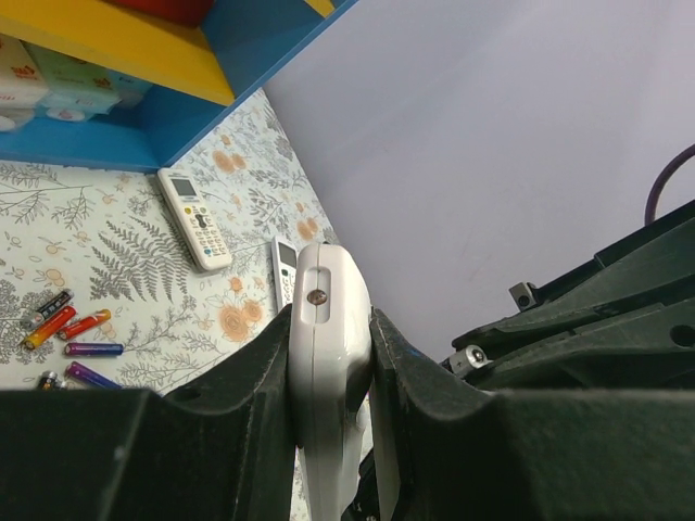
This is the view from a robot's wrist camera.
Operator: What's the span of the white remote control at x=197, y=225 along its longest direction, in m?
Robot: 0.129m.
